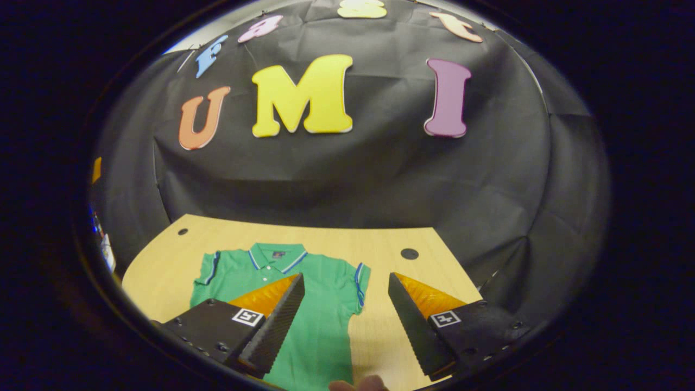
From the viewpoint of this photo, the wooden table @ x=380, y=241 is 52.2 cm away.
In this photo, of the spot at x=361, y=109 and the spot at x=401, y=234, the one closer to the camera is the spot at x=361, y=109.
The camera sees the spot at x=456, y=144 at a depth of 44.8 cm.
